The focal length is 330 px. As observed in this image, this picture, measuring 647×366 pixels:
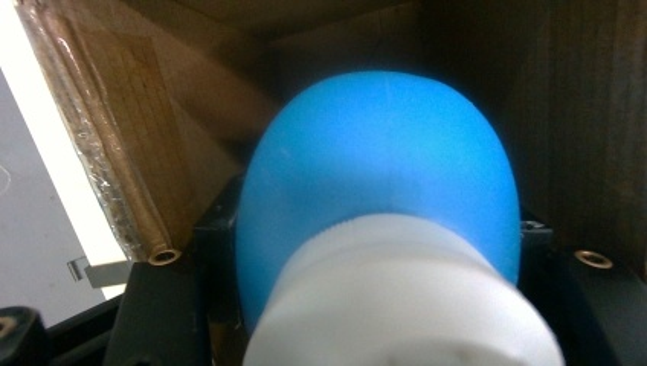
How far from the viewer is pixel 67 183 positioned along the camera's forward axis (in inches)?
10.56

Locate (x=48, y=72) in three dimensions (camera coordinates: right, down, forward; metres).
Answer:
(-0.045, -0.018, 0.054)

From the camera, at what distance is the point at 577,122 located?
0.07 metres

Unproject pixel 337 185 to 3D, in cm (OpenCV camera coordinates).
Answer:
(0.3, 0.1, 7.0)

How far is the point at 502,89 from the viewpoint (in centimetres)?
10.4

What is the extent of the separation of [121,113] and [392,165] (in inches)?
2.18

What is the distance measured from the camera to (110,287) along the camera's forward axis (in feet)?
0.96

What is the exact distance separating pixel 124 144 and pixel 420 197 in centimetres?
6.0

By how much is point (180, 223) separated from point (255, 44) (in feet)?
0.41

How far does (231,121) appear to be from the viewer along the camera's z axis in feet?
0.39

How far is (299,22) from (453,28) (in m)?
0.08

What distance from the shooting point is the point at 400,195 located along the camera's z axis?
70 millimetres

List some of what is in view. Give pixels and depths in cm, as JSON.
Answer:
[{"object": "blue ball", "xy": [382, 176], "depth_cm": 7.0}, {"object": "box", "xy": [115, 153], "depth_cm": 6.2}]

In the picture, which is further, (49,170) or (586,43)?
(49,170)

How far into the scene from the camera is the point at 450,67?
6.06 inches

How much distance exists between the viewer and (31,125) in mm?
258

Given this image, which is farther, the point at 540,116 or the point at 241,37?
the point at 241,37

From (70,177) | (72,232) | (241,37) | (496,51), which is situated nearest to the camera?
(496,51)
